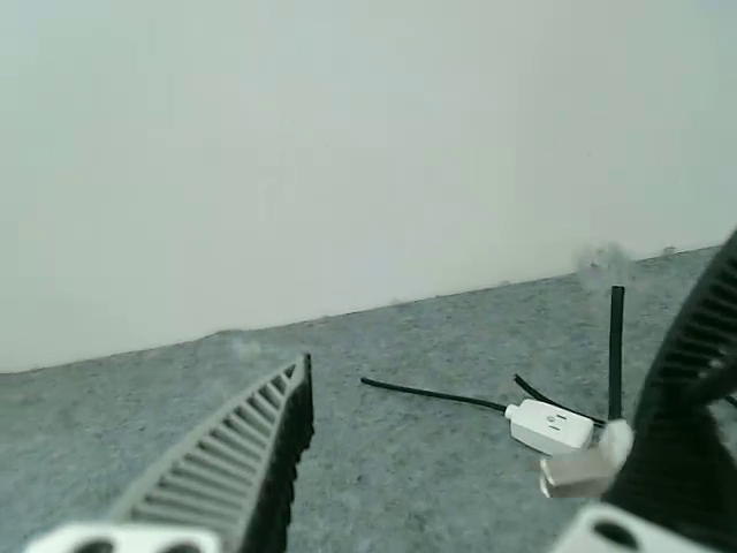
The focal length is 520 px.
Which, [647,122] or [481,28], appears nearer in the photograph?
[481,28]

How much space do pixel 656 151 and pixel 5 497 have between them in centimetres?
65.7

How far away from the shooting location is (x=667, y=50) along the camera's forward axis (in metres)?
0.494

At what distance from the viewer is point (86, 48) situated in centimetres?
42.1

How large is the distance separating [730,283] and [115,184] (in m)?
0.479

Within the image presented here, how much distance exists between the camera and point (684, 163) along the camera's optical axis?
1.802ft

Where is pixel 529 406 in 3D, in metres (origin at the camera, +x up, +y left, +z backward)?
(-0.093, -0.118, -0.378)

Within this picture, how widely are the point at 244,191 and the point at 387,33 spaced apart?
190 millimetres

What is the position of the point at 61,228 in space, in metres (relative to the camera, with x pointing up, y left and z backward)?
(0.045, 0.280, -0.481)

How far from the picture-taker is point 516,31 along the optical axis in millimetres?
466

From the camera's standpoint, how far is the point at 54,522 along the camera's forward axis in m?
0.359

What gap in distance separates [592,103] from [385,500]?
0.411 meters

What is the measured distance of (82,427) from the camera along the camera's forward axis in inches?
17.41

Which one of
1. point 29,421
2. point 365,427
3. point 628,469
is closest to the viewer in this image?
point 628,469

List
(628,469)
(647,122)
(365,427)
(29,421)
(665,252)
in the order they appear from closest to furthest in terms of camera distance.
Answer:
(628,469) < (365,427) < (29,421) < (647,122) < (665,252)

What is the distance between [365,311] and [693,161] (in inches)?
14.99

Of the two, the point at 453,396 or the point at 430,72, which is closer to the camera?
the point at 453,396

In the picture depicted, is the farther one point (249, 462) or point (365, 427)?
point (365, 427)

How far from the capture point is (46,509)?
36.9 centimetres

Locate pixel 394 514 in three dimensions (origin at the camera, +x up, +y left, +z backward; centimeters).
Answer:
(-15.1, -1.8, -33.3)

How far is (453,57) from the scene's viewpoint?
468mm

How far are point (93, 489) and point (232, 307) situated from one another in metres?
0.210

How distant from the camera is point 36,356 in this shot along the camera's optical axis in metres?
0.528
